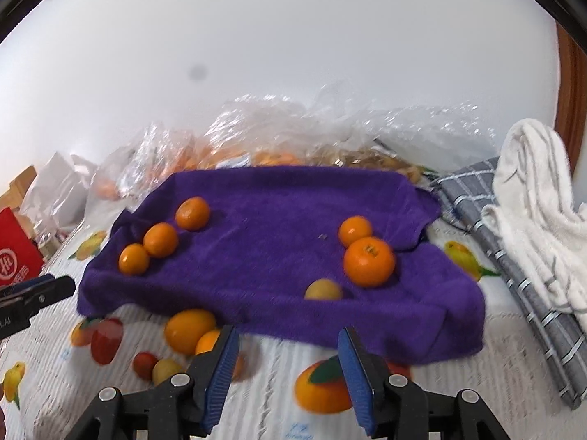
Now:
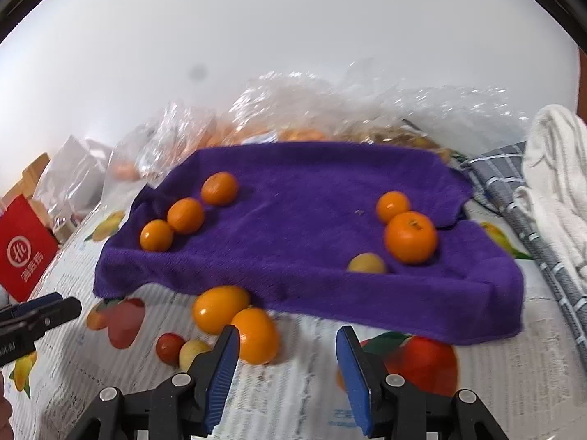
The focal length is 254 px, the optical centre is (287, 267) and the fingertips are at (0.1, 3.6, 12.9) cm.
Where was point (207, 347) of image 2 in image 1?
[177, 365]
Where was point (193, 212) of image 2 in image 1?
[167, 237]
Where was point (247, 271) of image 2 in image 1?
[214, 295]
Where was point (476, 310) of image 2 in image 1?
[430, 332]
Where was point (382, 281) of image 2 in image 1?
[333, 307]
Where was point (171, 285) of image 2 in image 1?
[147, 307]
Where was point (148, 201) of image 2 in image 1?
[126, 225]
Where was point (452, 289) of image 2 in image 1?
[403, 313]
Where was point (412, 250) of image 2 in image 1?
[368, 275]
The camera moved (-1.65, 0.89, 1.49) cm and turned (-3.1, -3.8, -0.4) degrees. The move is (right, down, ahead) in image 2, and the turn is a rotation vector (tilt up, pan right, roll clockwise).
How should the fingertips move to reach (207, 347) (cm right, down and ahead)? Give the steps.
Same point in image 1: (177, 365)
Lens distortion: too large to triangulate
Estimated depth: about 15.2 cm
Right of the camera: about -5.2 cm
Down from the camera: about 5.1 cm
From the fingertips = (right, down, depth) - fingertips = (-5.2, 5.1, 15.2) - (0.1, 3.6, 12.9) = (-5.3, 1.5, 2.3) cm
Between the fingers? no
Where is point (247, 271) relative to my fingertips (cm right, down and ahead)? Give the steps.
Same point in image 1: (214, 295)
Lens distortion: too large to triangulate
Estimated depth: about 16.4 cm
Right of the camera = (x - centre x) * depth / focal length = (247 - 287) * 16.4 / 254 = -2.6 cm
Down from the camera = (y - centre y) * depth / focal length = (271 - 267) * 16.4 / 254 = 0.3 cm
From the fingertips = (right, down, depth) - fingertips = (-2.6, 0.3, 16.4) - (0.1, 3.6, 12.9) = (-2.7, -3.3, 3.5) cm
Between the fingers? no
